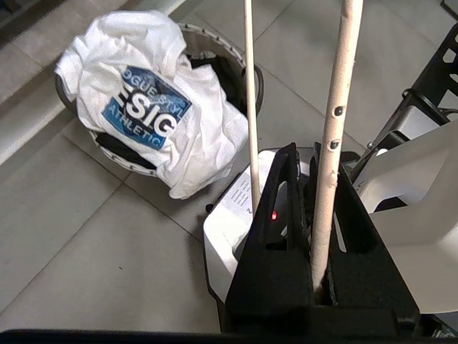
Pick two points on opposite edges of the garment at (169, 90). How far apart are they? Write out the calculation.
True size ≈ 23.3 cm
Edges: (112, 136), (200, 66)
Apparent size = √((200 - 112)² + (136 - 66)²) = 112 px
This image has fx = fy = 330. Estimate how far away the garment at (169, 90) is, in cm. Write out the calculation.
Distance from the camera = focal length × true size / apparent size = 330 × 23.3 / 112 = 68.7 cm
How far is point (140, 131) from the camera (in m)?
0.648
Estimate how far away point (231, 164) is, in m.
0.758
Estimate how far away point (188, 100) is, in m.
0.676
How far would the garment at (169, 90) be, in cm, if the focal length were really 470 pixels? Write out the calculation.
Distance from the camera = focal length × true size / apparent size = 470 × 23.3 / 112 = 97.8 cm
